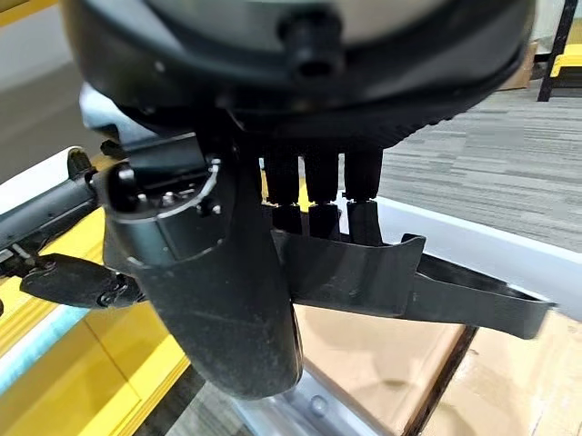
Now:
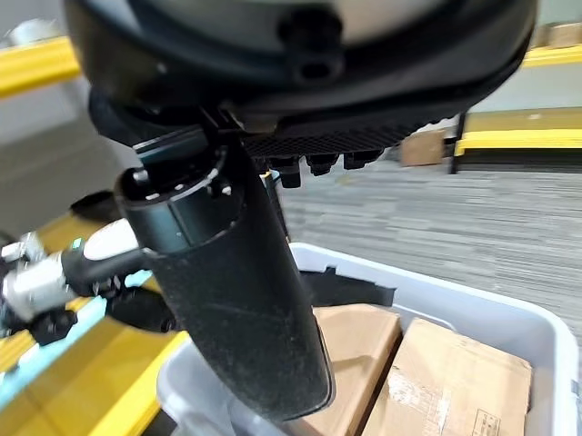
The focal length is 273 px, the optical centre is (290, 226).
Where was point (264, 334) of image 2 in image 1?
on the gripper
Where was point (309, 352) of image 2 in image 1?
on the gripper
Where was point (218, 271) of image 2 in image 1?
on the gripper
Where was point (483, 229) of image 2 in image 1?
[578, 173]
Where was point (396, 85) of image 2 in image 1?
on the gripper
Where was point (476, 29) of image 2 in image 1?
on the gripper
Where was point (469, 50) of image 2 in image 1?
on the gripper
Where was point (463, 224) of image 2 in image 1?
[552, 167]
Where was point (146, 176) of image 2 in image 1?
on the gripper
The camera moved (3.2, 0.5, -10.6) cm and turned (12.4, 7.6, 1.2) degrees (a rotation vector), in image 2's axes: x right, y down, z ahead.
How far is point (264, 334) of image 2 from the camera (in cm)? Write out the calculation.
Same point in image 1: it moves with the camera, so can't triangulate
Estimated depth ≈ 7.3 cm
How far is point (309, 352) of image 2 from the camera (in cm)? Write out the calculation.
Same point in image 1: it moves with the camera, so can't triangulate
Estimated depth ≈ 8.6 cm
